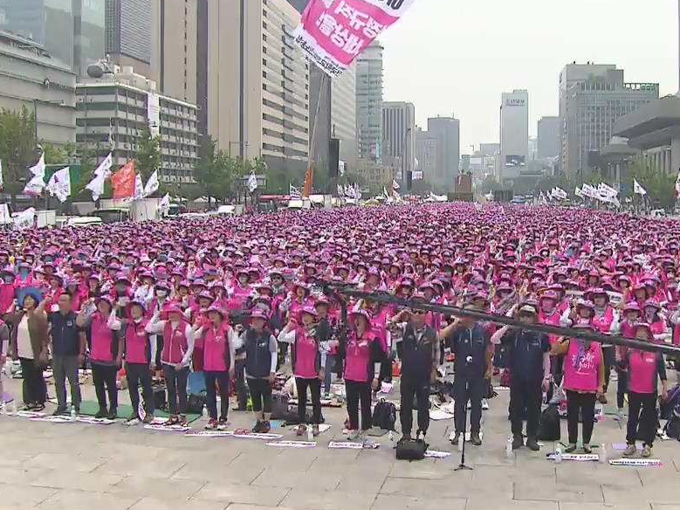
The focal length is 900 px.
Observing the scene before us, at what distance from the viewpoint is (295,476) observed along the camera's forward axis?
9.56m

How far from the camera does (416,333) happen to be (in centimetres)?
1051

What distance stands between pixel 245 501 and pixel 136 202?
2040 inches

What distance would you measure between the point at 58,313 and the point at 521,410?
20.6 ft

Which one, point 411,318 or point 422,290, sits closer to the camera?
point 411,318

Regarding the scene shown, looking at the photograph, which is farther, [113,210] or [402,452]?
[113,210]

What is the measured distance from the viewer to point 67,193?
4539 centimetres

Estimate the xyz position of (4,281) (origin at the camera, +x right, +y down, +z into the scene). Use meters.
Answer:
(-6.24, 0.50, 17.33)

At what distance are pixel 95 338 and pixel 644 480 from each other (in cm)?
700

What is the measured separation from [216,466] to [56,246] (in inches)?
735

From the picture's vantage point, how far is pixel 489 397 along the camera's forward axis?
12.8 m

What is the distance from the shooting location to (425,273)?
18.4m

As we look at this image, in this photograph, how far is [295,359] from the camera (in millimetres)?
11148

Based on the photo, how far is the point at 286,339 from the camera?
1146 cm

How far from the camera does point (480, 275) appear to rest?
18721 mm

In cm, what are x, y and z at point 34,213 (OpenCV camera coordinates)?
(-1608, -220, 4881)

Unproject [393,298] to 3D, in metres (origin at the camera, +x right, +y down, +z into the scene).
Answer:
(0.25, 0.20, 4.23)

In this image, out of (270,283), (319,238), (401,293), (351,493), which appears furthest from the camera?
(319,238)

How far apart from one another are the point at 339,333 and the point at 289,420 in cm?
131

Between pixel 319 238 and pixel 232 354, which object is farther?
pixel 319 238

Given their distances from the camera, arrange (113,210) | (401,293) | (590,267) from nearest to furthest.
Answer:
(401,293)
(590,267)
(113,210)

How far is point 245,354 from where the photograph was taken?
11.7 m

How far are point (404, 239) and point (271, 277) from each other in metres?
16.0
